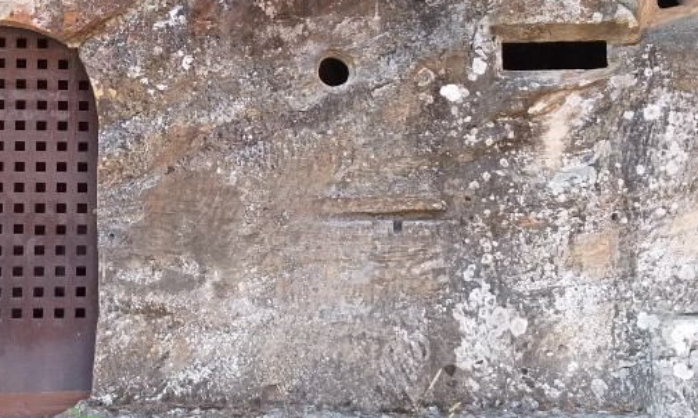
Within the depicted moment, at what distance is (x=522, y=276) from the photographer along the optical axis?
5.04 m

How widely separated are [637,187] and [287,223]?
1.55 m

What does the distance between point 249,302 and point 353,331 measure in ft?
1.56

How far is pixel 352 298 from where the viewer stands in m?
5.01

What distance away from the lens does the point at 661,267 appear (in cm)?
508

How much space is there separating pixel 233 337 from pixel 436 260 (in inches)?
38.0

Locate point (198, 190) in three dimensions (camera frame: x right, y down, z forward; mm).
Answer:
(-668, -83, 4923)

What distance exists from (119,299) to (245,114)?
994mm

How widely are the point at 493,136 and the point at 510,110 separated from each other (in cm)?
14

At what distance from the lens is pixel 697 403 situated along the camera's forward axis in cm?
491

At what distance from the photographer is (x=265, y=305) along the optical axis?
496 centimetres

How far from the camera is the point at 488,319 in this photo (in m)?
5.02

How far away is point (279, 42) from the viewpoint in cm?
493

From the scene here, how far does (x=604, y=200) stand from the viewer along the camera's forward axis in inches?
199

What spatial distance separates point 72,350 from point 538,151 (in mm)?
2311

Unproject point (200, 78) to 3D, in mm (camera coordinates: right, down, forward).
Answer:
(-661, -580, 4893)

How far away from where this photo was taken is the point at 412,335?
5012 millimetres

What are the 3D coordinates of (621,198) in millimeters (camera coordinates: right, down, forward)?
(1192, -50, 5057)
